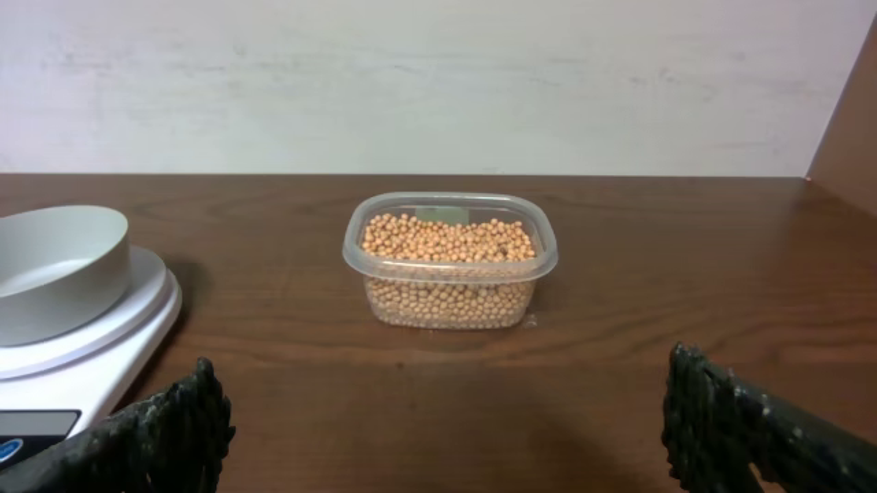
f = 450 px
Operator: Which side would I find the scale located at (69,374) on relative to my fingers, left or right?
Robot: left
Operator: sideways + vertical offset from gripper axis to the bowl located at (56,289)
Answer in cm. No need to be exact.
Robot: left: 23 cm, then down: 6 cm
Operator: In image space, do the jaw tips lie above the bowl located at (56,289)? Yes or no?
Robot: no
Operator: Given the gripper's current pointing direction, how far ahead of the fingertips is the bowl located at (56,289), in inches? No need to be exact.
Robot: 6 in
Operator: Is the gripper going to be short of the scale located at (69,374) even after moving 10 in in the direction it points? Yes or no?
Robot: no
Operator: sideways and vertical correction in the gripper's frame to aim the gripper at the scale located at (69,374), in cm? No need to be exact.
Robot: left: 24 cm, then down: 12 cm
